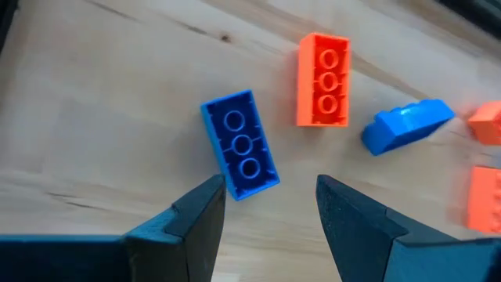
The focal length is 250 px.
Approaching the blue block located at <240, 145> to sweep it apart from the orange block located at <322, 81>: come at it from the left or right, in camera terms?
Right.
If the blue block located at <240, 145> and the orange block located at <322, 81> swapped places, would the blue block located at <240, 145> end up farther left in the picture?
No.
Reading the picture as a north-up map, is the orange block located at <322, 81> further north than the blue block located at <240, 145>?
Yes.
